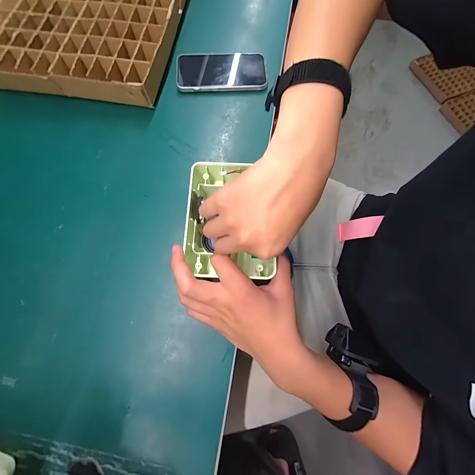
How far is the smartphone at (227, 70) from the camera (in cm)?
41.8
